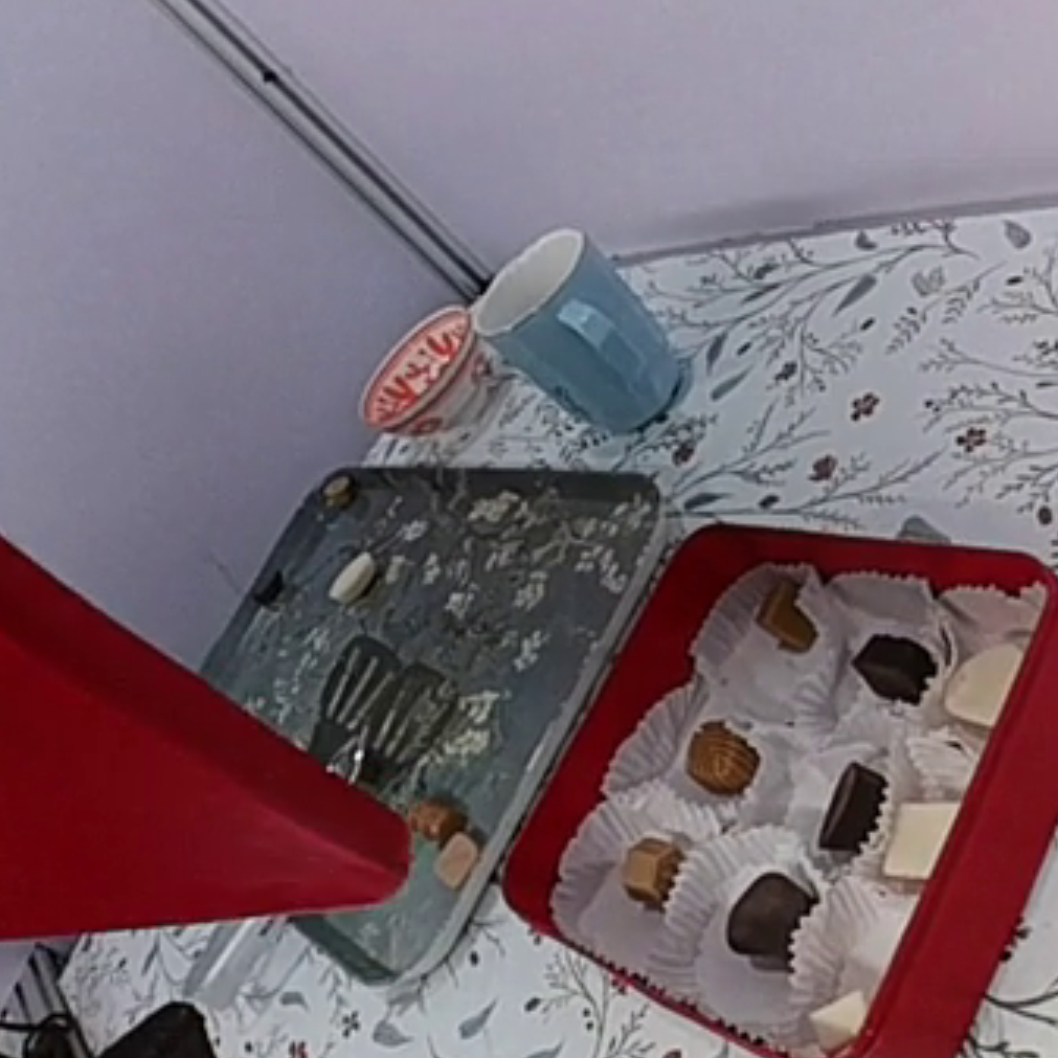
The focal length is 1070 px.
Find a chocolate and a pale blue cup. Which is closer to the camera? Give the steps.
Chocolate: at (767, 912), depth ≈ 36.6 cm
Pale blue cup: at (557, 309), depth ≈ 56.5 cm
Depths: 36.6 < 56.5
Closer to the camera: chocolate
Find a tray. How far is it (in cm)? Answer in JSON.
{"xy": [927, 999], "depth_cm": 29.3}
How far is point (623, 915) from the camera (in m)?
0.42
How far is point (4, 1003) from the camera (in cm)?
74.9
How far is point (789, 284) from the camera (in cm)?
64.3
